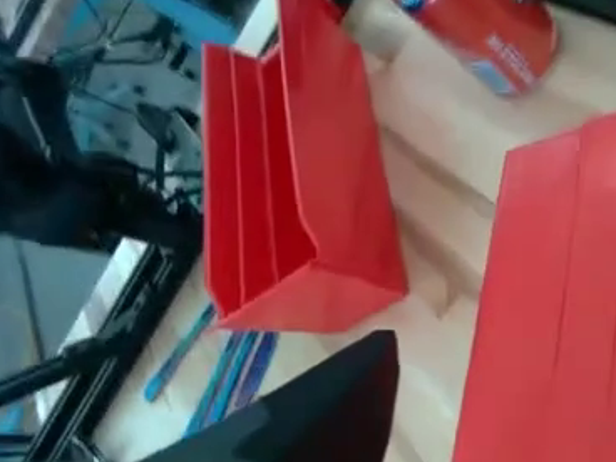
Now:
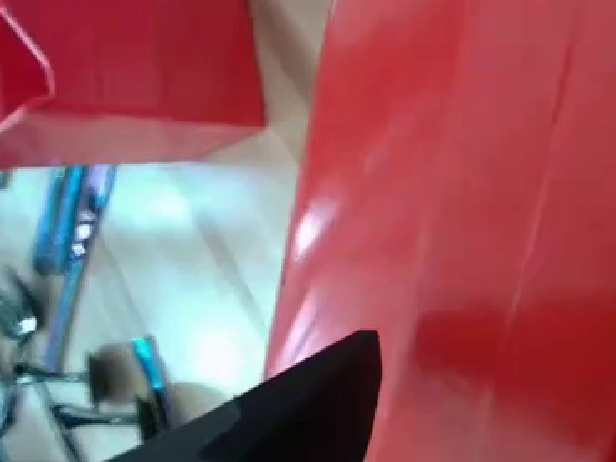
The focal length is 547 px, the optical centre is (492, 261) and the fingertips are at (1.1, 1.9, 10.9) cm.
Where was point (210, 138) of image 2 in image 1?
[376, 304]
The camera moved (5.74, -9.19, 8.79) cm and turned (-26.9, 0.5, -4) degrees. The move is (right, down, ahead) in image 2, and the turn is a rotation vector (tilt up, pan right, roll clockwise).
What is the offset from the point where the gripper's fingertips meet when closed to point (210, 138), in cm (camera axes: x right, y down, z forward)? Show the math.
In image 1: (376, 304)
Lens distortion: small
With the camera's turn undone = (376, 304) rotated by (26.9, -0.5, 4) degrees = (368, 26)
Disparity in x = 368 - 210 = 158 px
Pixels from centre = 368 - 492 = -124 px
Depth = (focal length * move right - pixels from centre * move ahead) / disparity = (547 * 5.74 - (-124) * 8.79) / 158 = (3139.78 - (-1089.96)) / 158 = 4229.74 / 158 = 26.8 cm
Right of the camera ≈ -14.0 cm
Down from the camera ≈ -6.1 cm
Offset = (right, down, depth) - fingertips = (-14.0, -6.1, 26.8) - (1.1, 1.9, 10.9) = (-15.1, -8.0, 15.9) cm
Is that point where the fingertips would close? no
